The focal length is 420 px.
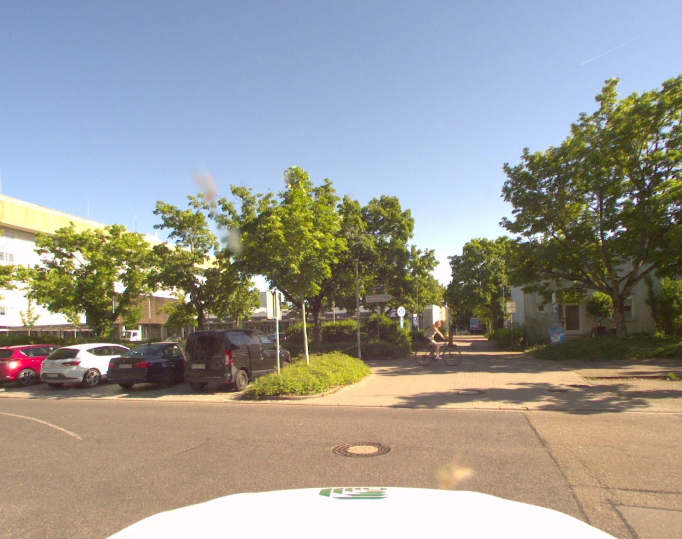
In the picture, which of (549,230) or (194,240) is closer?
(549,230)

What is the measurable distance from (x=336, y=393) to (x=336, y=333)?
12.7 m

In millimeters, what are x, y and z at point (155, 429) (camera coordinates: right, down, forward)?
(-3258, 2772, 7085)

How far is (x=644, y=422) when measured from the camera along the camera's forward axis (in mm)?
6340

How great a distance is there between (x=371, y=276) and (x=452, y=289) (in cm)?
3252

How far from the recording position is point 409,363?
16.7 metres

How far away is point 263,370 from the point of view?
42.3 feet

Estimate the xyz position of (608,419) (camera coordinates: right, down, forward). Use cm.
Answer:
(447, 247, 663)

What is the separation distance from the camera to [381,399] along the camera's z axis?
9.55 meters

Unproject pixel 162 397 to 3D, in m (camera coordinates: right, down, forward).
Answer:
(-4.96, 3.50, 11.30)

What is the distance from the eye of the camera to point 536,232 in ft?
61.6

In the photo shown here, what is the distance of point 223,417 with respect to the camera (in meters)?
7.96

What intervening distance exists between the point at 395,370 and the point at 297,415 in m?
7.39

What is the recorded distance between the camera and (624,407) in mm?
7817

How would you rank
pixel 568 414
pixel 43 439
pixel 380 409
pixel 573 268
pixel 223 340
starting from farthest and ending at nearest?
pixel 573 268 → pixel 223 340 → pixel 380 409 → pixel 568 414 → pixel 43 439

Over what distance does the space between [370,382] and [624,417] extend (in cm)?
670

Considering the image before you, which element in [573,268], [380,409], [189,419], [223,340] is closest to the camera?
[189,419]

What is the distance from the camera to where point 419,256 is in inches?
1562

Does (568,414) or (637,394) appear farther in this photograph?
(637,394)

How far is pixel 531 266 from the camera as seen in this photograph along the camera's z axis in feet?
72.5

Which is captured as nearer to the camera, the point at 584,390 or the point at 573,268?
the point at 584,390

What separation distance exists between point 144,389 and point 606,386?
13.3 m

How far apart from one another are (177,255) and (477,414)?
68.3 feet
